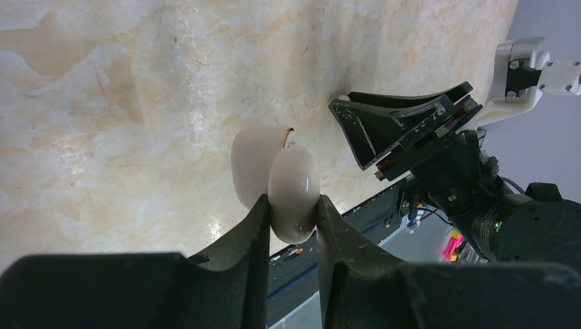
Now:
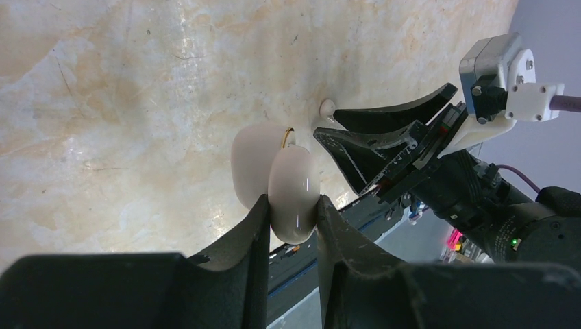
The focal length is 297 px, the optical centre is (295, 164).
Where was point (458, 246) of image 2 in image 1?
[454, 257]
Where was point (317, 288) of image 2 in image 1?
[318, 292]
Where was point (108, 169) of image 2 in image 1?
[131, 165]
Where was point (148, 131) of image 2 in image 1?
[169, 131]
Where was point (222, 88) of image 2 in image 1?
[237, 93]
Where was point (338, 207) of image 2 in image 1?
[338, 211]
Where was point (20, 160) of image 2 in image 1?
[54, 153]
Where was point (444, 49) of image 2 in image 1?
[442, 64]
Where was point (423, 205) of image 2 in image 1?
[421, 214]
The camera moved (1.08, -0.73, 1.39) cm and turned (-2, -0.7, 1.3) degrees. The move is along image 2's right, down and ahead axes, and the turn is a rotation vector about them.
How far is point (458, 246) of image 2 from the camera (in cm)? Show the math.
In image 1: (454, 257)
Lens distortion: small
Without the rotation = (454, 257) rotated by (2, 0.7, -1.3) degrees = (459, 243)
Shift in y = 243 − 246 = -3 px, too small to triangulate
Depth ≈ 97.2 cm
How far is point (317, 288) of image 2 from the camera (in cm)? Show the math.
In image 1: (318, 292)
Lens distortion: small
Without the rotation = (318, 292) rotated by (2, 0.7, -1.3) degrees = (324, 279)
Shift in y = 279 − 288 = -9 px, too small to triangulate
Depth ≈ 44.6 cm
